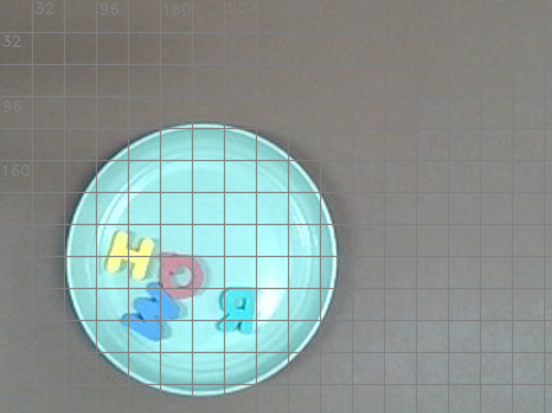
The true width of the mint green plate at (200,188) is 20.2cm.
